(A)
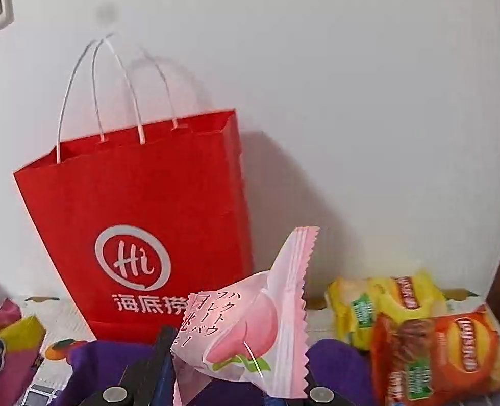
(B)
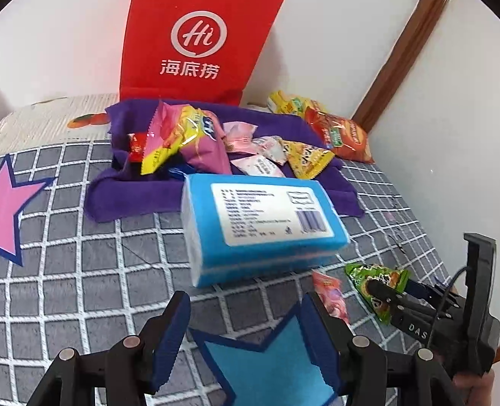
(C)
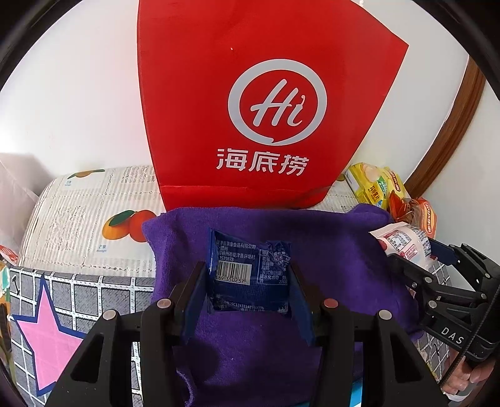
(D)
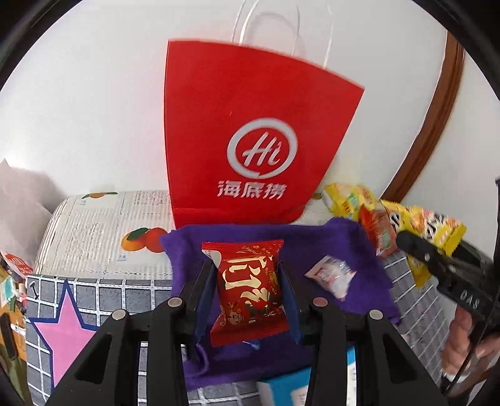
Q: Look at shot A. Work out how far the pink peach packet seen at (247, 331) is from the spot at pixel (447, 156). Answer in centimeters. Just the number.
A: 41.2
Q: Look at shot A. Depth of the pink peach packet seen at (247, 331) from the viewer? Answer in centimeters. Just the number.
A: 8.3
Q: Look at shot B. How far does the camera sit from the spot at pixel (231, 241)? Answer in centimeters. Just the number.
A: 17.3
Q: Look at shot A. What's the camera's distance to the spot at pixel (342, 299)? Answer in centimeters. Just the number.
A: 36.8
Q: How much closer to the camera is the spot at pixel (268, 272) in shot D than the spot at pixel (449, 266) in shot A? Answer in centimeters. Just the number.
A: 33.5
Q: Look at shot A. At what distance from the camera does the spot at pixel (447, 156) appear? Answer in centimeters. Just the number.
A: 37.1
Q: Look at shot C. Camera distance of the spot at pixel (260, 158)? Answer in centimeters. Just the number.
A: 18.3
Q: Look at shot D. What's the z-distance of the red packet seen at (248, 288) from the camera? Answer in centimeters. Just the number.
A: 10.0
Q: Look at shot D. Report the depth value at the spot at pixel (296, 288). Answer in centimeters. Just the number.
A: 8.7
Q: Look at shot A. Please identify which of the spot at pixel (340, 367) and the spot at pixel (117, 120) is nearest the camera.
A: spot at pixel (340, 367)
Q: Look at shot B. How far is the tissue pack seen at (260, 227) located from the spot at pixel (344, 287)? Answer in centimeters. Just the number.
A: 14.3
